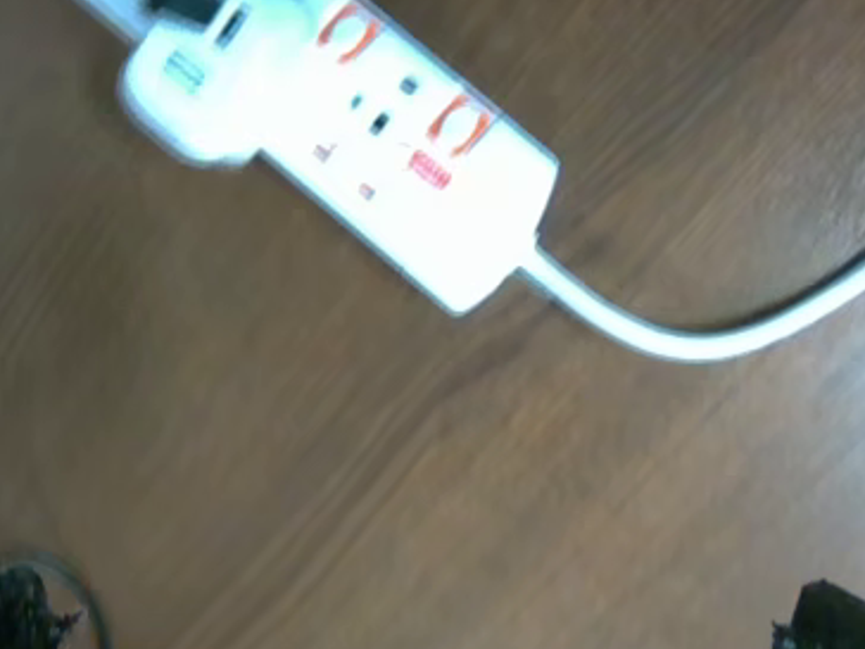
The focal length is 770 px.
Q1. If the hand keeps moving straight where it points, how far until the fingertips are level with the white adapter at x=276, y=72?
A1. ~211 mm.

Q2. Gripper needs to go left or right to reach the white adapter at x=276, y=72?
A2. Left.

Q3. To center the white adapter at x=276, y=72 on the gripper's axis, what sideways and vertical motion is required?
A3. 54 mm left / 41 mm up.

